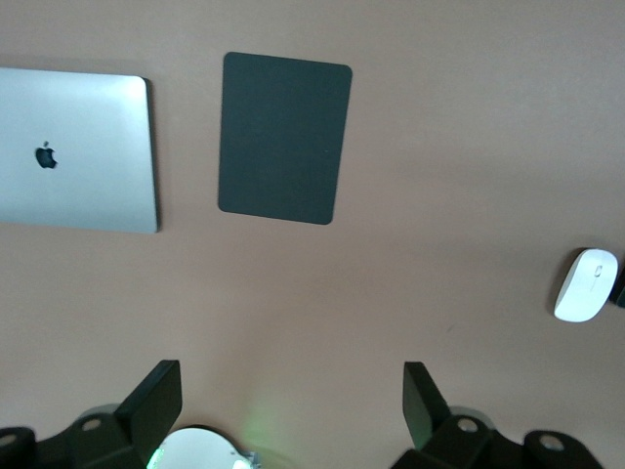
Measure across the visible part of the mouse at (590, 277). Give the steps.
Actual span ≈ 11.0 cm
Edges: (571, 322), (603, 250)
Span in the image = √((603 - 571)² + (322 - 250)²) = 79 px
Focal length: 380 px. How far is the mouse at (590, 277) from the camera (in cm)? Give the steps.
Distance from the camera = focal length × actual span / span in the image = 380 × 11.0 / 79 = 52.9 cm
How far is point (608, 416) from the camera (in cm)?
61.0
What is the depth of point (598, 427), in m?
0.618
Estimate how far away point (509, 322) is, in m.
0.568
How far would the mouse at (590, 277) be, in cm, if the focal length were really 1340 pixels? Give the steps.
Distance from the camera = focal length × actual span / span in the image = 1340 × 11.0 / 79 = 186.6 cm
